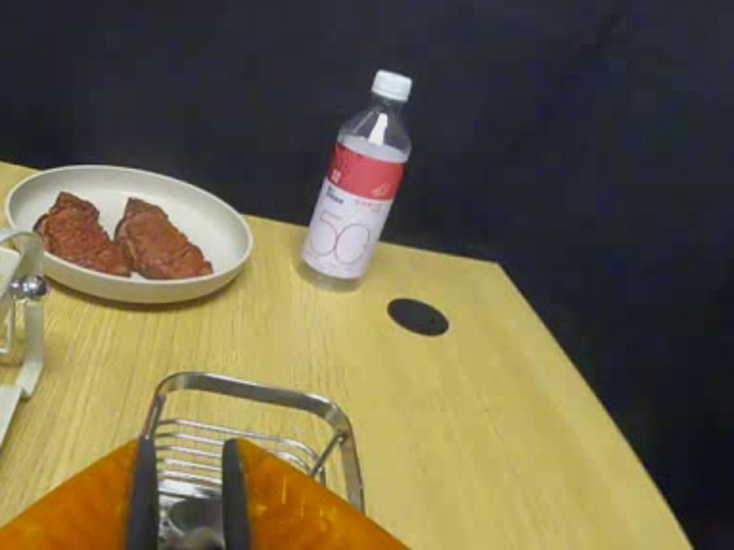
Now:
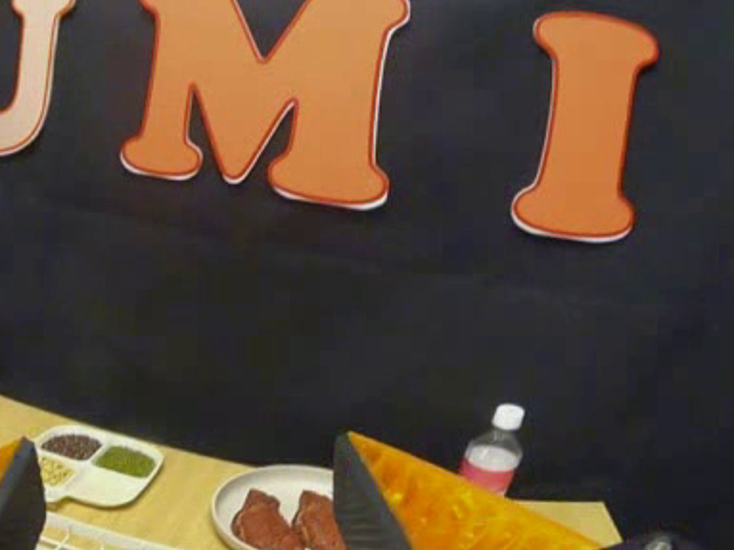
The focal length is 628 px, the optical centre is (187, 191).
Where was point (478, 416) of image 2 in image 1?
[348, 107]
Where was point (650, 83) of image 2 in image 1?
out of view
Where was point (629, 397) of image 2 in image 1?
[521, 123]
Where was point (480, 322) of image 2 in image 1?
[343, 5]
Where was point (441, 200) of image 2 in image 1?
out of view
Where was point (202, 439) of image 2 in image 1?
[8, 146]
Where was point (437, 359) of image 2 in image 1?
[295, 44]
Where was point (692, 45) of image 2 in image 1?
out of view
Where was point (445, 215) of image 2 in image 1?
out of view
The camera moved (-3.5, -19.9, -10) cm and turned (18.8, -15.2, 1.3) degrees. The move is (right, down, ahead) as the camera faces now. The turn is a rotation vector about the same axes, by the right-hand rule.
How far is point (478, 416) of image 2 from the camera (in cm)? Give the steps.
In image 1: (348, 107)
Lens distortion: too large to triangulate
Depth by eye: about 65.4 cm
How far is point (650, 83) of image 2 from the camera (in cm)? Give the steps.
In image 1: out of view, so can't triangulate
Depth by eye: about 57.3 cm
